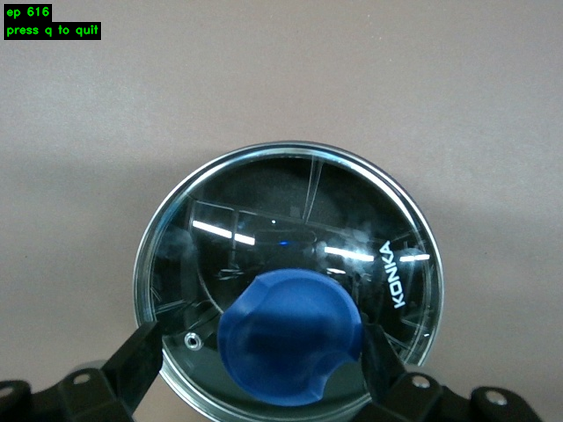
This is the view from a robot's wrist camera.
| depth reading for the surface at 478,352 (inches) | 11 |
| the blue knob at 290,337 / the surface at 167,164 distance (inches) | 7 |
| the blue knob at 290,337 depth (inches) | 6 |
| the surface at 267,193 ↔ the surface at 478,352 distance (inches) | 9 |
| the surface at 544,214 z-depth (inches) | 10 |
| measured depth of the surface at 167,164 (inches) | 10 |
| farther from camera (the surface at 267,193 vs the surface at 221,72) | surface at 221,72 |
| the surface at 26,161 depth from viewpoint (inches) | 11 |
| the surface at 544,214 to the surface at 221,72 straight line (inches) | 11 |
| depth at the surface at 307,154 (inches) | 7 |
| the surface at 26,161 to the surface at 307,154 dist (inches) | 9 |
